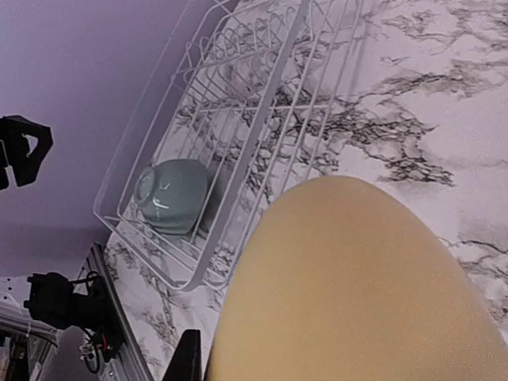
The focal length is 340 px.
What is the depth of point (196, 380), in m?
0.07
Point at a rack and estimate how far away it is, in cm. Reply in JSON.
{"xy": [253, 85], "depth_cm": 50.6}
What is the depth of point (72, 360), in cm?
63.9
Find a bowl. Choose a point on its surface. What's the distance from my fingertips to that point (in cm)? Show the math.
Where the fingertips would meet: pixel (212, 343), depth: about 9.4 cm
Bowl: pixel (169, 194), depth: about 42.9 cm
Ahead = object depth - fingertip depth = 42.9 - 9.4 = 33.5 cm
Right of the fingertips: about -5.0 cm
Down from the fingertips: about -2.0 cm
Straight-line distance = sqrt(ahead^2 + right^2 + down^2) = sqrt(33.5^2 + (-5.0)^2 + (-2.0)^2) = 33.9 cm
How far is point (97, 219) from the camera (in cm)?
74.2
